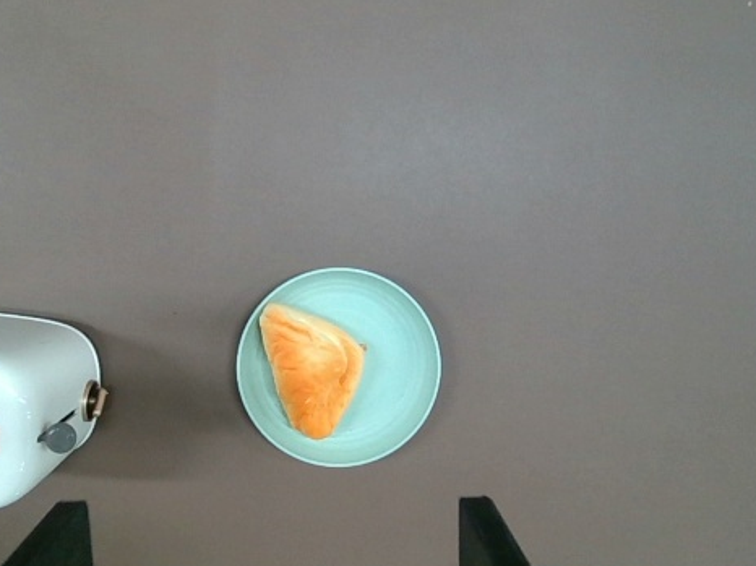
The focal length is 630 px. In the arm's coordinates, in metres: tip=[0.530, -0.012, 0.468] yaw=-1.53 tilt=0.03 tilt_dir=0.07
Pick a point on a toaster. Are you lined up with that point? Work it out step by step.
Toaster: pixel (23, 375)
Spot straight below the gripper: (313, 287)
Offset right in the picture: about -0.226 m
Offset up in the picture: about -0.050 m
Picture right, in the arm's axes = (cos(yaw), sin(yaw)) = (cos(-1.53), sin(-1.53)) = (0.041, -0.999)
Picture up, in the arm's axes = (-sin(yaw), cos(yaw)) = (0.999, 0.041)
Move = offset right * picture right + offset up * picture up = -0.226 * (0.041, -0.999) + (-0.050) * (0.999, 0.041) = (-0.059, 0.224) m
New position = tip + move = (0.530, -0.012) + (-0.059, 0.224) = (0.471, 0.212) m
Distance to move = sqrt((-0.059)^2 + 0.224^2) = 0.232 m
Lined up (within 0.02 m)? 0.232 >= 0.02, so no
